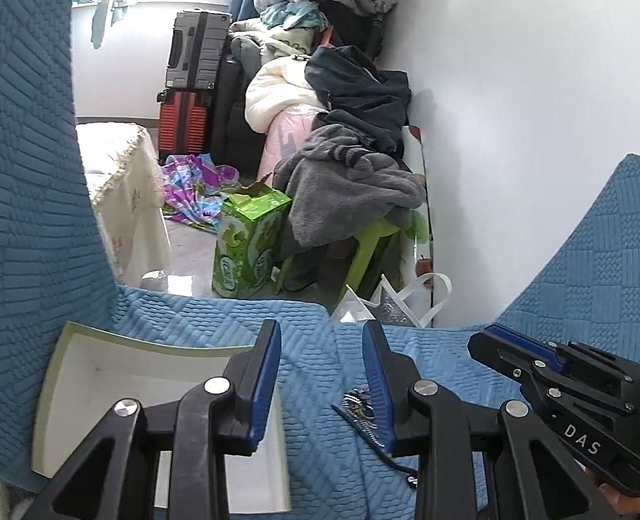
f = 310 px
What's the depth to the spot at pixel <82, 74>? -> About 134.2 cm.
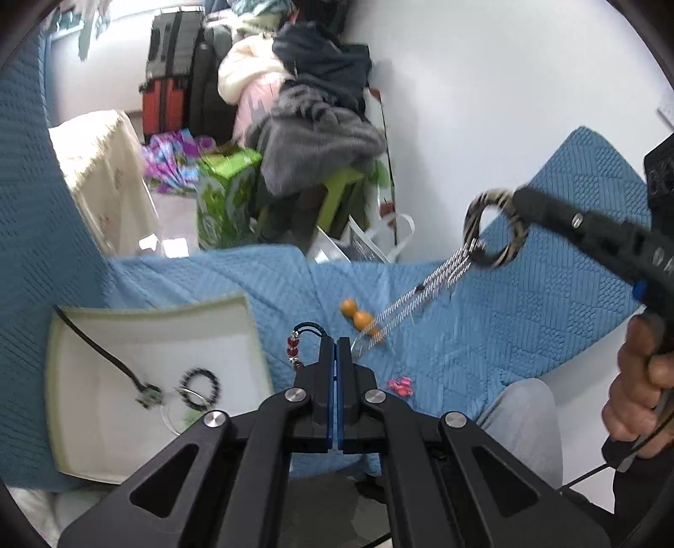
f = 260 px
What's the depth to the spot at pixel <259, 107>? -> About 75.3 cm.
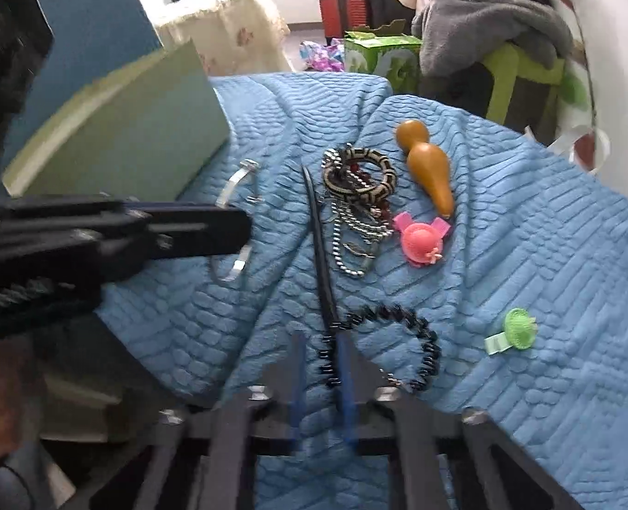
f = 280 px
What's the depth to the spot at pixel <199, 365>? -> About 14.2 cm.
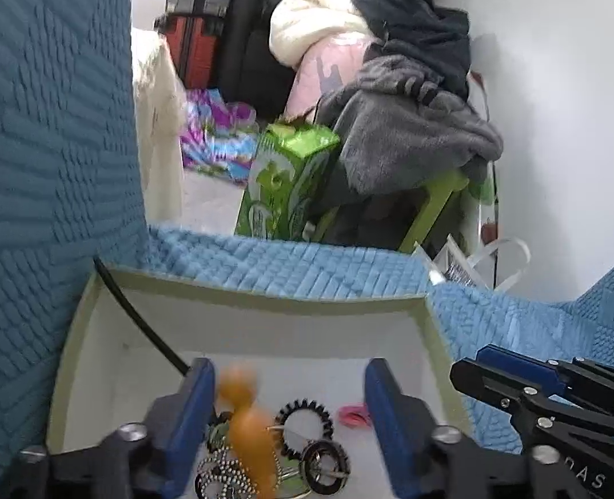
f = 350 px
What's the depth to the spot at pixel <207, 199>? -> About 104.1 cm.
